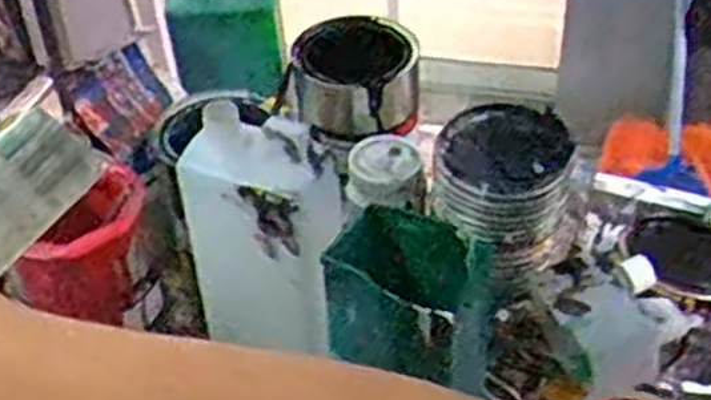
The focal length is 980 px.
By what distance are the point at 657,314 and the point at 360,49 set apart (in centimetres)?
35.9

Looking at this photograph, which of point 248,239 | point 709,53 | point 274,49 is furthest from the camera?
point 709,53

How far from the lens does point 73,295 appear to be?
732mm

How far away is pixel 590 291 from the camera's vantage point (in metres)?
0.713

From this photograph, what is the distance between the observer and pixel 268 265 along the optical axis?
67.9cm

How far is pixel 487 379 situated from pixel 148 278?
0.268m

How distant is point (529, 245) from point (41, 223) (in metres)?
0.470

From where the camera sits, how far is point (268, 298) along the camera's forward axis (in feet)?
2.327

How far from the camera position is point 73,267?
728mm

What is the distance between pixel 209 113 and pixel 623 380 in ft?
1.186

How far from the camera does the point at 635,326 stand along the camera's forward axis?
28.02 inches

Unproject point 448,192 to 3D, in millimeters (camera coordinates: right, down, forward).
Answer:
(70, -6, 743)

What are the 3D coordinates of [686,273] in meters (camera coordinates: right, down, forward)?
(0.265, 0.059, 0.783)

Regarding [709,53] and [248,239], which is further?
[709,53]

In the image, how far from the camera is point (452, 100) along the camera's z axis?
2628mm

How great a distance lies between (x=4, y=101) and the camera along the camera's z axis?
2.035 m

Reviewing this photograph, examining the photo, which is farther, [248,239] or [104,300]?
[104,300]

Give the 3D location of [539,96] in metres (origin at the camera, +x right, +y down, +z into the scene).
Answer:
(0.476, -0.268, 2.521)

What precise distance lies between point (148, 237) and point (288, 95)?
19.3 cm

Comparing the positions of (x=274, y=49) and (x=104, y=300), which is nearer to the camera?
(x=104, y=300)

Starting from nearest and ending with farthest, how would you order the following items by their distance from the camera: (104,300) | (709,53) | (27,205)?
1. (27,205)
2. (104,300)
3. (709,53)

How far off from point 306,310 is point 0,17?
1444mm

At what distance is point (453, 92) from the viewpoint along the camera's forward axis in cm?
262.5
